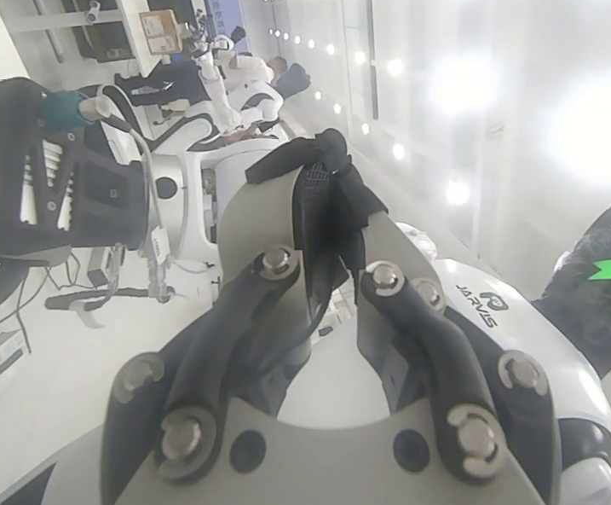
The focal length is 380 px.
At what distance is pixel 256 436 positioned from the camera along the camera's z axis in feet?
0.239

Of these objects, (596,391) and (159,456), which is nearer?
(159,456)

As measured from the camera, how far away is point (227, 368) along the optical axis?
0.081 meters

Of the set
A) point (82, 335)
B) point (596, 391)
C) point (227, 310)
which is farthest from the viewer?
point (82, 335)

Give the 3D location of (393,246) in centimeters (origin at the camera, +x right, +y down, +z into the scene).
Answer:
(2.5, -0.3, 10.3)

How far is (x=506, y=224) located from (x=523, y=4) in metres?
2.518

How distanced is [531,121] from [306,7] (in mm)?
4715

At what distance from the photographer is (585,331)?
1.737 ft

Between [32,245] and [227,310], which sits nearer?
[227,310]

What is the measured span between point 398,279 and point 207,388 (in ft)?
0.152

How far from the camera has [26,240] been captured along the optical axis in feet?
0.528

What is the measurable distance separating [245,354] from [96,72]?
11.239ft

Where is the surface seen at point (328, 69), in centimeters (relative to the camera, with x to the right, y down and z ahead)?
(44.8, -344.6, 654.6)

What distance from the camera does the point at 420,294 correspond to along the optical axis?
0.294ft

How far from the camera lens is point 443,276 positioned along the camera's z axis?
534 mm

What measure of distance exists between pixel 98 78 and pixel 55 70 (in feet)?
1.983

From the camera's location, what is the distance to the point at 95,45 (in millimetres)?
2543

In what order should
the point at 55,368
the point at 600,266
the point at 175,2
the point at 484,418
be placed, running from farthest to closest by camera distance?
the point at 175,2, the point at 55,368, the point at 600,266, the point at 484,418

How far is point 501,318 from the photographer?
0.463 meters

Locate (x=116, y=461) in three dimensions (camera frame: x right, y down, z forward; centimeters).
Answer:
(-3.1, 3.3, 7.5)

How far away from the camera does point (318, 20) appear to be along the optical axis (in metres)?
6.267

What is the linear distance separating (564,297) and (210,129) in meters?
2.275

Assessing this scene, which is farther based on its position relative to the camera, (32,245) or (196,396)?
(32,245)
